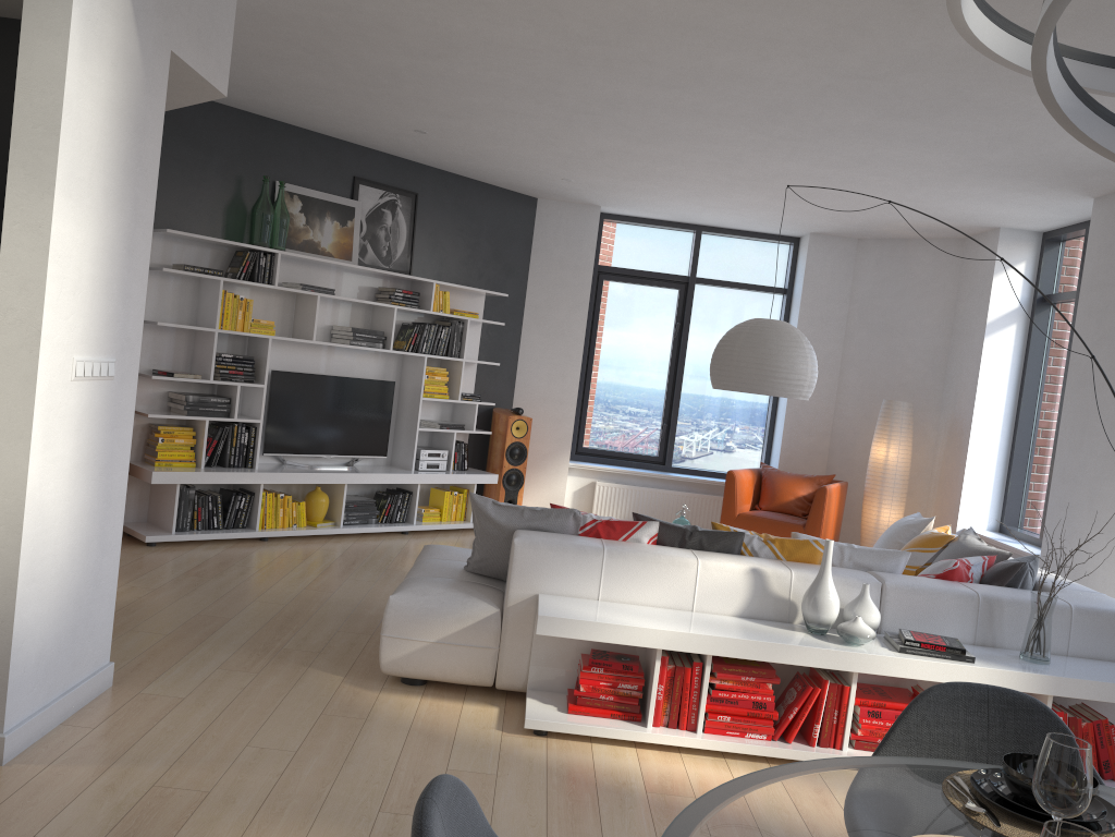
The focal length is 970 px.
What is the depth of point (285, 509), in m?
7.077
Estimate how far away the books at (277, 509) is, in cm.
701.0
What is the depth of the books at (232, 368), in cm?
677.4
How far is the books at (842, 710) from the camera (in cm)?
399.0
